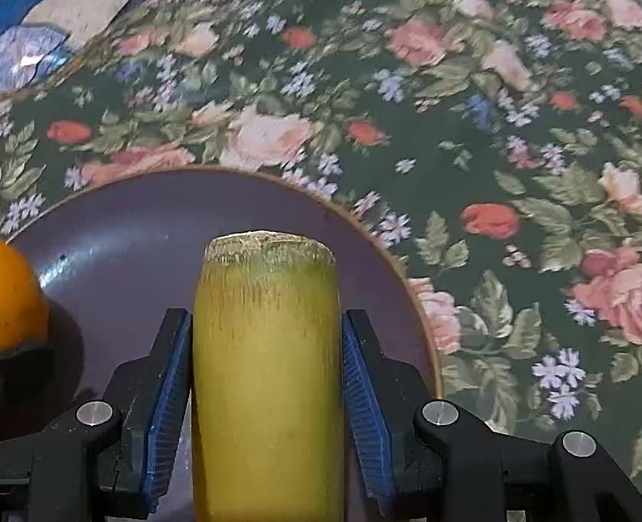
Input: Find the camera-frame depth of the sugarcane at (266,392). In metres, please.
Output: 0.097
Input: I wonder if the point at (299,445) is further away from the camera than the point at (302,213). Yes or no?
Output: No.
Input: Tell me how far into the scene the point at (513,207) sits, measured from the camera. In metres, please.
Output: 0.219
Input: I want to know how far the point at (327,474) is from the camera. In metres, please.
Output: 0.098
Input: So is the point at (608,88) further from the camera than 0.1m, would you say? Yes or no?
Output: Yes.
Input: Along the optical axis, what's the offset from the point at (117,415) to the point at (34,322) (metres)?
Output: 0.061
